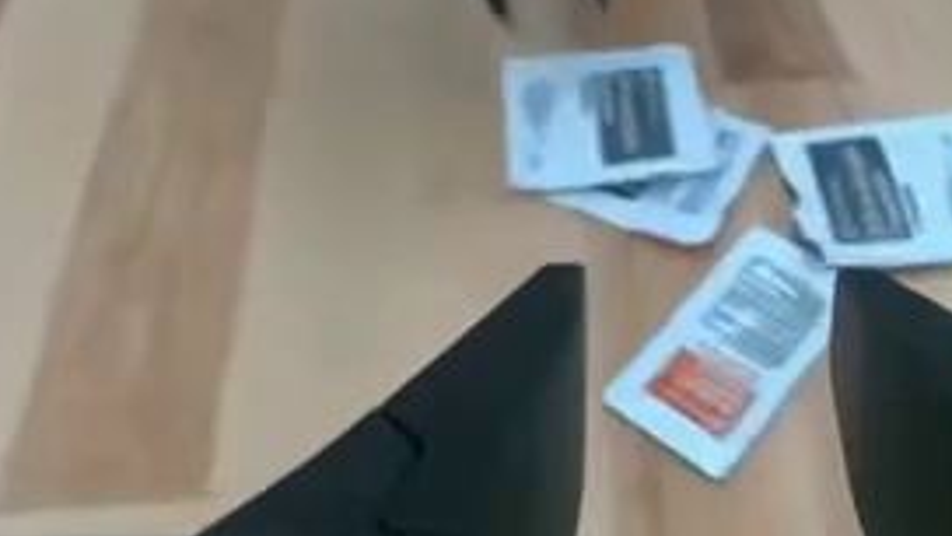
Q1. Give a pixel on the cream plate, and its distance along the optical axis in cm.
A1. Not found.

